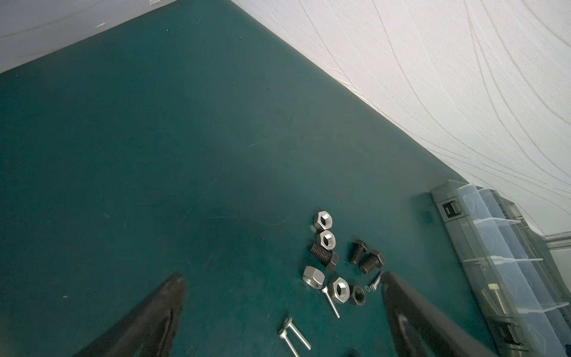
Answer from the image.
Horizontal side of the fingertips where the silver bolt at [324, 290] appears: right
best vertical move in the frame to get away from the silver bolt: up
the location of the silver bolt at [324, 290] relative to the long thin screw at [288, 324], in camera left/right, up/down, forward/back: 4.4 centimetres to the right, 1.6 centimetres up and 3.1 centimetres forward
